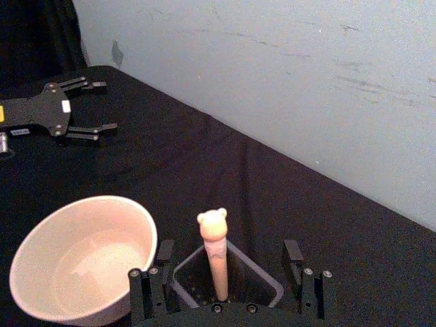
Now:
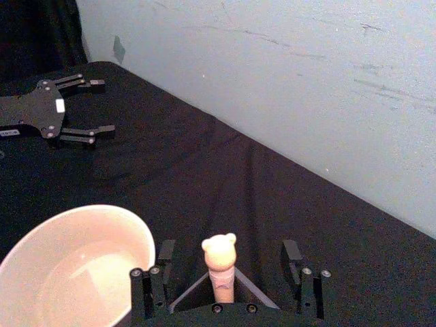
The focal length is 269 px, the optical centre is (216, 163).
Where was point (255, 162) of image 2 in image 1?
[250, 157]
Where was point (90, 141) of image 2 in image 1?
[95, 138]
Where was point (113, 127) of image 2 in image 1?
[115, 125]
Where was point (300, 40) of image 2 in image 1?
[287, 41]
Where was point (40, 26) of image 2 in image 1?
[41, 33]
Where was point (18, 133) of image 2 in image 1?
[28, 132]
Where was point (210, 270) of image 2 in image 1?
[205, 240]
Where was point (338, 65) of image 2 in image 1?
[322, 63]
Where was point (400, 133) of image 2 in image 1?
[381, 124]
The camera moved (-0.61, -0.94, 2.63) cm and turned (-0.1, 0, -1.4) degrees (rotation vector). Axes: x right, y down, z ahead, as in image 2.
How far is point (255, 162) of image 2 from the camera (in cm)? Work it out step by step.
In image 1: (250, 157)
Lens distortion: small
Without the rotation = (250, 157) rotated by (0.1, 0, 1.4) degrees = (250, 157)
Disparity in x = 250 - 255 = -5 px, too small to triangulate
Depth by eye: about 45.1 cm
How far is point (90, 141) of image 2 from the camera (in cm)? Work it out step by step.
In image 1: (95, 138)
Lens distortion: small
Without the rotation = (95, 138) rotated by (0.1, 0, 1.4) degrees = (96, 135)
Disparity in x = 96 - 90 = 6 px, too small to triangulate
Depth by eye: about 30.7 cm
